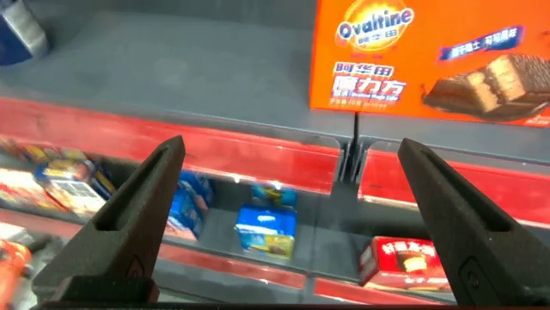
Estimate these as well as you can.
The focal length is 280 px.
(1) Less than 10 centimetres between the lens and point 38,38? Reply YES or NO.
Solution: NO
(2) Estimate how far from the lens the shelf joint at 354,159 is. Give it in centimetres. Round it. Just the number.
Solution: 22
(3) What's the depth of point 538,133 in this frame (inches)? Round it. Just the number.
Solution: 8
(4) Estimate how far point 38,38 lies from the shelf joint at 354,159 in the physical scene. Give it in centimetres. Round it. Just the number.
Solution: 32
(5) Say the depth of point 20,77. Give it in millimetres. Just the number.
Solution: 268
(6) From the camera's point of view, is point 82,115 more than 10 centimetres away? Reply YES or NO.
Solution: YES
